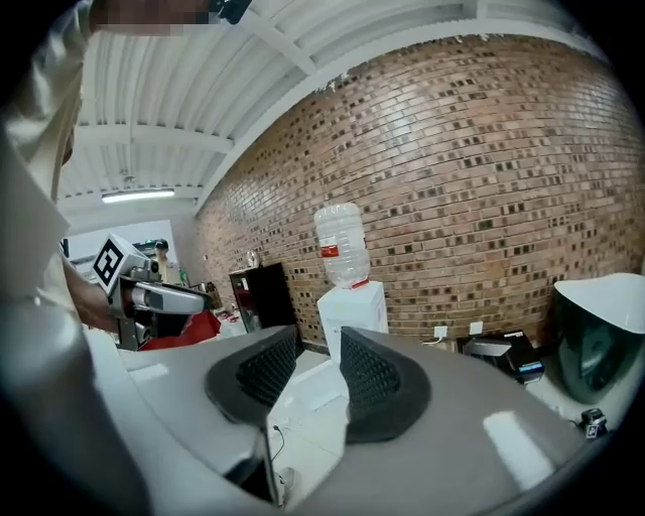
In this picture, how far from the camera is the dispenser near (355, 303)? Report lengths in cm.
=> 68.2
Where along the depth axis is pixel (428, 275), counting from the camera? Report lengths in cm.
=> 83.1
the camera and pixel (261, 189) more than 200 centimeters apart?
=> no
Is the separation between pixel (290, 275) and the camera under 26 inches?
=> no
